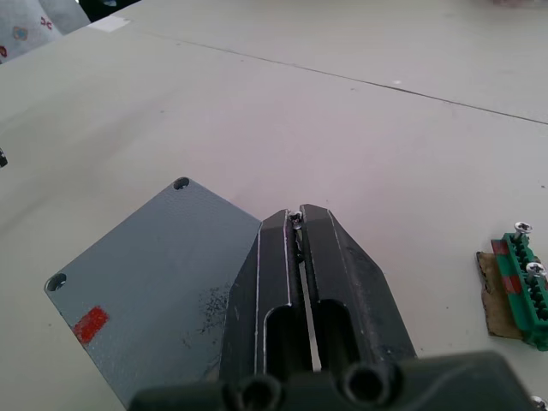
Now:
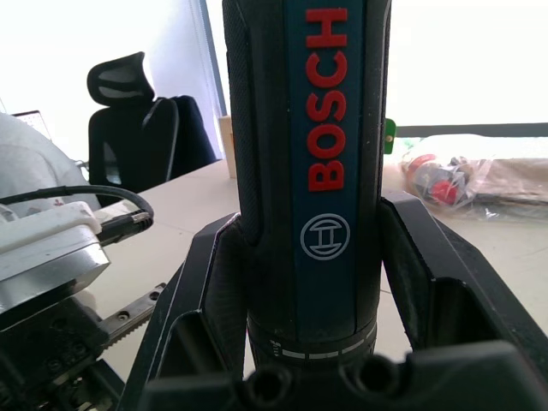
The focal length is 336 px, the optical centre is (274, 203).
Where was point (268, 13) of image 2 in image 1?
moved
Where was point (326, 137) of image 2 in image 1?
moved
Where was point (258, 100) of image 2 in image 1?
moved
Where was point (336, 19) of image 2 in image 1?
moved
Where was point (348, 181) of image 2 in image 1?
moved
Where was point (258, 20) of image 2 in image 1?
moved
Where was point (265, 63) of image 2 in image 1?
moved
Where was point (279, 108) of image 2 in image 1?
moved
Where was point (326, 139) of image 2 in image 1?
moved
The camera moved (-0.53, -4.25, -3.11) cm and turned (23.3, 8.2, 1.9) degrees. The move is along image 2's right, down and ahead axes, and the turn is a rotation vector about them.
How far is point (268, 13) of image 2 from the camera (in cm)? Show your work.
In image 1: it moved, so can't triangulate
Depth by eye ≈ 6.2 cm
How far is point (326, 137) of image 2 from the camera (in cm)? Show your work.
In image 1: it moved, so can't triangulate
Depth by eye ≈ 6.7 cm
